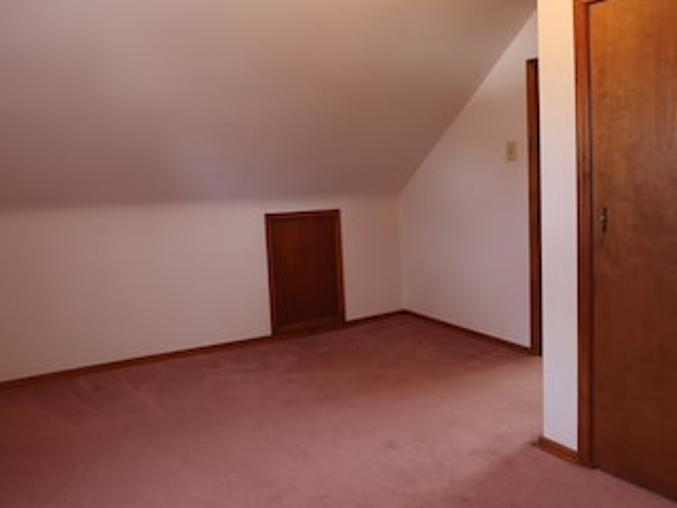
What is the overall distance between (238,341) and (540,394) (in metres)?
2.03

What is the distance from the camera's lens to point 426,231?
192 inches

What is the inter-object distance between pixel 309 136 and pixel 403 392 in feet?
5.55

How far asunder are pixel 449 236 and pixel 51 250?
9.00 feet

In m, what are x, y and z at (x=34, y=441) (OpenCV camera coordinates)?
(-1.43, 0.86, 2.93)

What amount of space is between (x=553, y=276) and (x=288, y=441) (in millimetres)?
1380

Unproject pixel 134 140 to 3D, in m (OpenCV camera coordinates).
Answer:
(-1.17, -0.65, 3.43)

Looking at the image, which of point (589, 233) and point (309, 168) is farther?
point (309, 168)

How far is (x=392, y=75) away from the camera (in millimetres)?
3744

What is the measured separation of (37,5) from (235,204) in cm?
207

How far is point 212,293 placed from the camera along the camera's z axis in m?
4.29

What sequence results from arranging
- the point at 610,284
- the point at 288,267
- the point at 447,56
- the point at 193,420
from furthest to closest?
1. the point at 288,267
2. the point at 447,56
3. the point at 193,420
4. the point at 610,284

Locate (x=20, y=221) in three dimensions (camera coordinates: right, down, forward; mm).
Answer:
(-1897, -201, 3571)

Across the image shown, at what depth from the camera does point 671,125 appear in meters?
2.20

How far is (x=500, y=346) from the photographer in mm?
4288

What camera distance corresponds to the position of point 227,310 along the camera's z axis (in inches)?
172

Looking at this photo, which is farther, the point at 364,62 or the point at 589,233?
the point at 364,62

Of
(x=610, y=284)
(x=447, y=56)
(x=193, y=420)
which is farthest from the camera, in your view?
(x=447, y=56)

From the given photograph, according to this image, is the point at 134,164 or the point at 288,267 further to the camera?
the point at 288,267

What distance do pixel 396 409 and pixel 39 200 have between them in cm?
236

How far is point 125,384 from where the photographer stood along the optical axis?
368cm

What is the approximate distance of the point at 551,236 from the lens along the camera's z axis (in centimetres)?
265

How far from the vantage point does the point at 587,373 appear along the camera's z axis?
2598 millimetres
